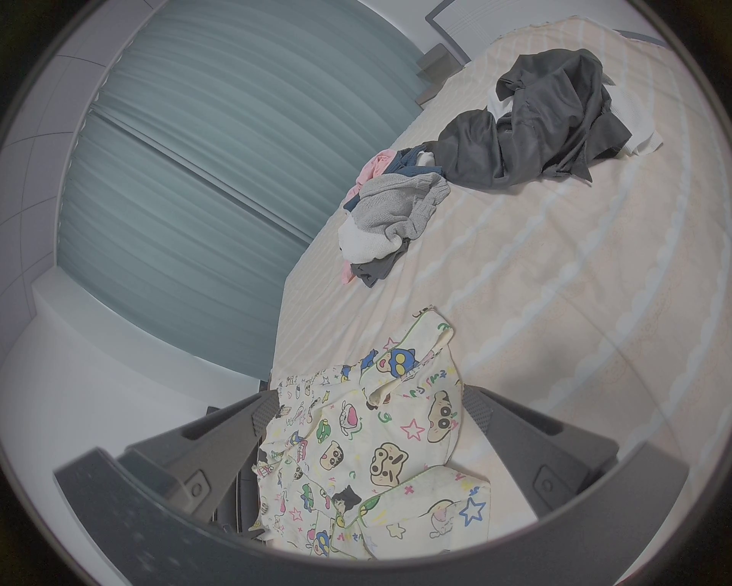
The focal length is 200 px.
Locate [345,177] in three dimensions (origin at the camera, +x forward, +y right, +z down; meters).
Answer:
(1.251, -0.143, -0.804)

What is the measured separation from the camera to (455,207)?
1.050ft

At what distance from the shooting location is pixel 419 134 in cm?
66.3

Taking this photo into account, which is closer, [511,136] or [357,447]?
[511,136]

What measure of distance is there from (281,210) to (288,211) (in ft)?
0.160

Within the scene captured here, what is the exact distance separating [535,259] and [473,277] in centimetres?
7.9

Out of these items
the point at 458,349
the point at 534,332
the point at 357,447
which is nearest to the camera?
the point at 534,332

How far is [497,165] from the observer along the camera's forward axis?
9.60 inches

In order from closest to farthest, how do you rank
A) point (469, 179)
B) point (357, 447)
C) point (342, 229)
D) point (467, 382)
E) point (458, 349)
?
point (467, 382), point (458, 349), point (357, 447), point (469, 179), point (342, 229)

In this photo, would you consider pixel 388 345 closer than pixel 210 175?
Yes

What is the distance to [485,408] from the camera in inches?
2.76

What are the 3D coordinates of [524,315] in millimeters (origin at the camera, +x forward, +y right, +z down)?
(165, 160, 22)

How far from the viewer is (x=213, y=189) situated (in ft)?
3.333

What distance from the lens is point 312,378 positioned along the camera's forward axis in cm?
42.1

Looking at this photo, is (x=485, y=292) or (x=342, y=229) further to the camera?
(x=342, y=229)

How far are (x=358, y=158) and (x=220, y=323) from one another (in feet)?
5.816

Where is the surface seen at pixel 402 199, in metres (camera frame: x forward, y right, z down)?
(0.364, 0.073, -0.186)

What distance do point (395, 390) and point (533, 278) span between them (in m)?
0.202

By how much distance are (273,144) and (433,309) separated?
141.1 cm

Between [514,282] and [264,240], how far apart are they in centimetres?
149.0

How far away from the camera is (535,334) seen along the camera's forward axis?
149 millimetres

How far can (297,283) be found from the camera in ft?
3.138

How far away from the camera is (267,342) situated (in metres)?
1.801
